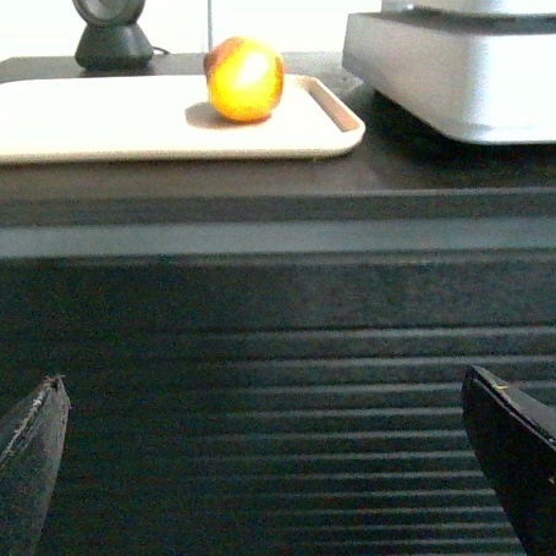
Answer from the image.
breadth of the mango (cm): 6
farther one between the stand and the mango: stand
